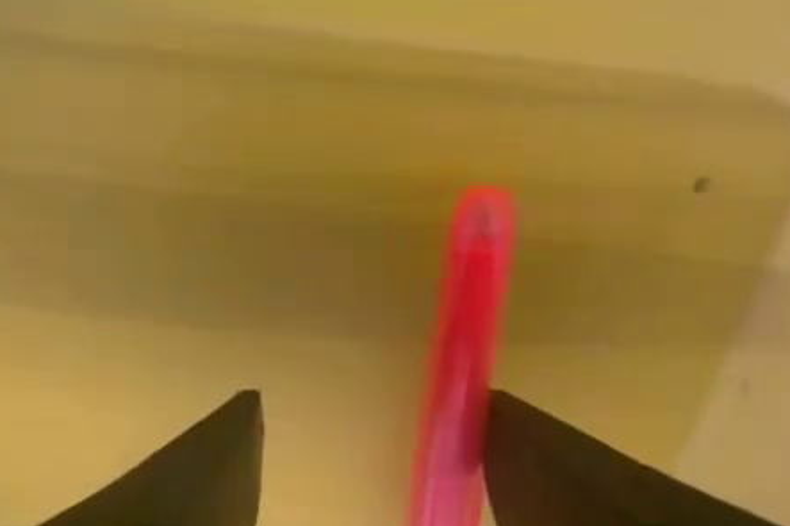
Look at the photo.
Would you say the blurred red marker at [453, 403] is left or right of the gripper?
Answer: right
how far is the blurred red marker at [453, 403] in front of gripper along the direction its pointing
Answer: The blurred red marker at [453, 403]: 6 mm.
